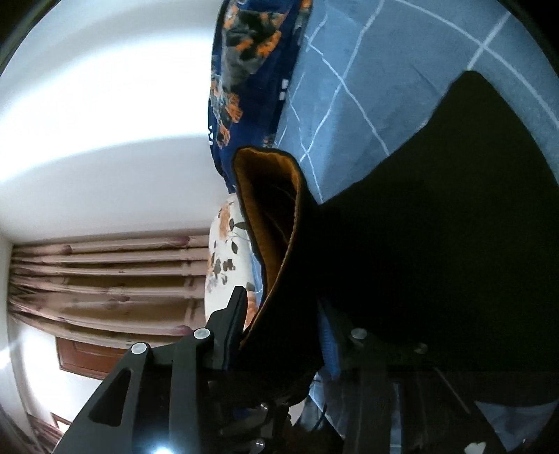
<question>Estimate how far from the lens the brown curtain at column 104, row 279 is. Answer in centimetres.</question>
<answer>98.8 centimetres</answer>
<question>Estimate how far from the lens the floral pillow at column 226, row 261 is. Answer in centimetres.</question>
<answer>88.4 centimetres</answer>
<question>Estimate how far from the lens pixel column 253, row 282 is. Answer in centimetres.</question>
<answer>77.8 centimetres</answer>
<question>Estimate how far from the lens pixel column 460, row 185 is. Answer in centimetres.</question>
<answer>8.5 centimetres</answer>
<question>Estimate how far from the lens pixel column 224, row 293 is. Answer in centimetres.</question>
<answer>87.4 centimetres</answer>
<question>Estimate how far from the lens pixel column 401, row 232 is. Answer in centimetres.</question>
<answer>13.0 centimetres</answer>
